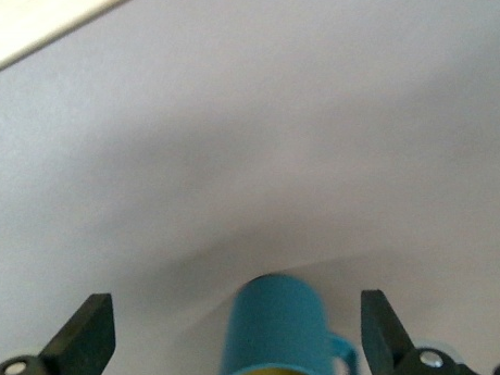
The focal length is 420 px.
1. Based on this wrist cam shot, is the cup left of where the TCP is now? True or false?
false
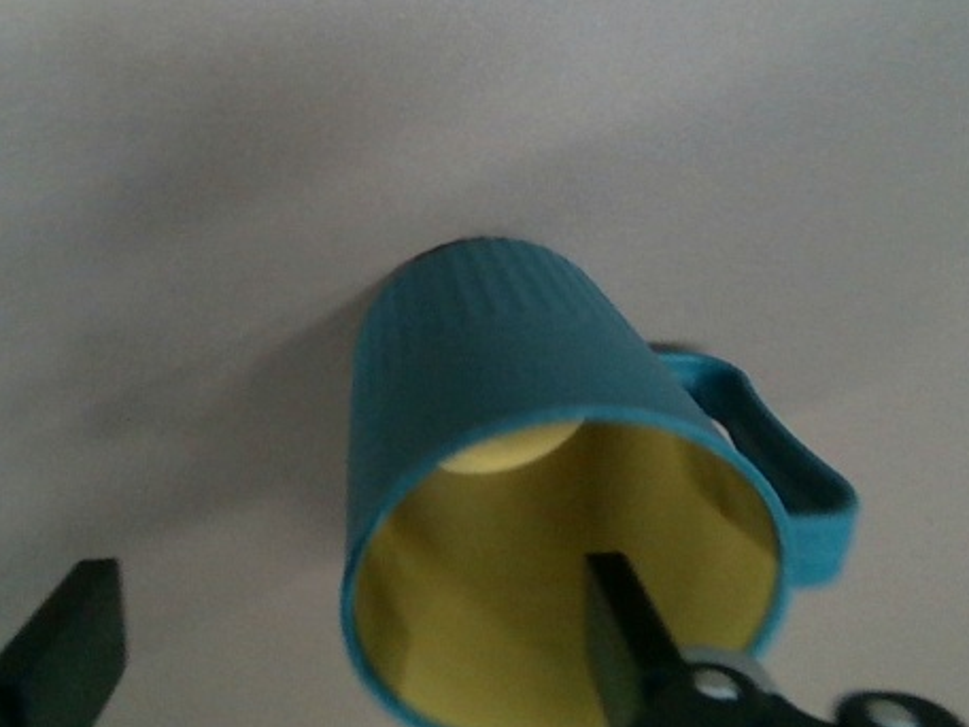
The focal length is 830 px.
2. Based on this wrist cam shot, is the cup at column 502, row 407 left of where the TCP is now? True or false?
false
